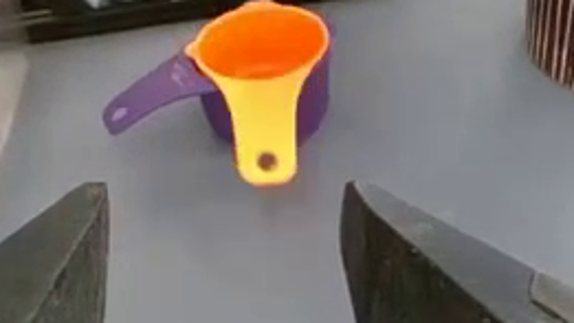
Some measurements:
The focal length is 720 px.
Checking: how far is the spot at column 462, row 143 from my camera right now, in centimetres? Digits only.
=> 42.2
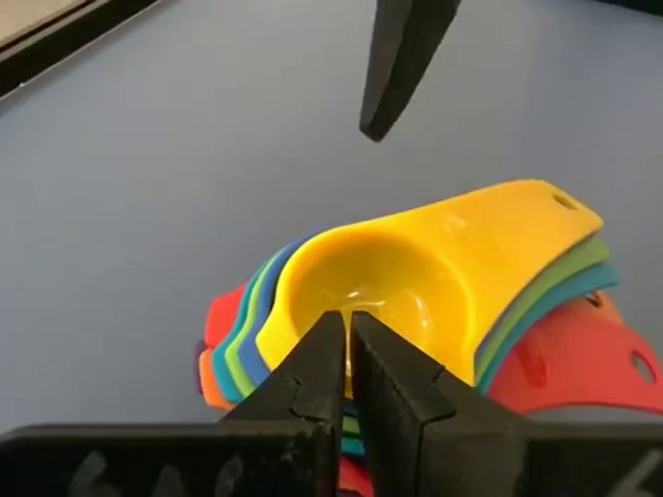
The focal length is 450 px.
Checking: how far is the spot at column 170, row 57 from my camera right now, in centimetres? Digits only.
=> 29.9
